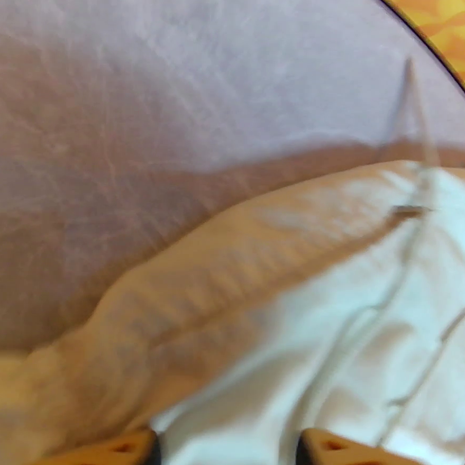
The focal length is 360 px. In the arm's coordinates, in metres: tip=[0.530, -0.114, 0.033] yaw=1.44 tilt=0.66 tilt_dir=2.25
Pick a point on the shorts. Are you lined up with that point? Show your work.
Shorts: at (303, 307)
Spot straight below the gripper: (180, 408)
Gap right in the image ≈ 0.048 m
Gap up in the image ≈ 0.028 m
Image right, in the arm's axes = (cos(yaw), sin(yaw)) = (cos(1.44), sin(1.44)) = (0.130, 0.991)
Image up, in the arm's axes = (-sin(yaw), cos(yaw)) = (-0.991, 0.130)
Move = gap right × image right + gap up × image up = 0.048 × (0.130, 0.991) + 0.028 × (-0.991, 0.130) = (-0.022, 0.051) m
Target = tip + move = (0.530, -0.114) + (-0.022, 0.051) = (0.508, -0.063) m
Length of the move = √((-0.022)² + 0.051²) = 0.056 m
Lined up (within 0.02 m)? 0.056 ≥ 0.02, so no
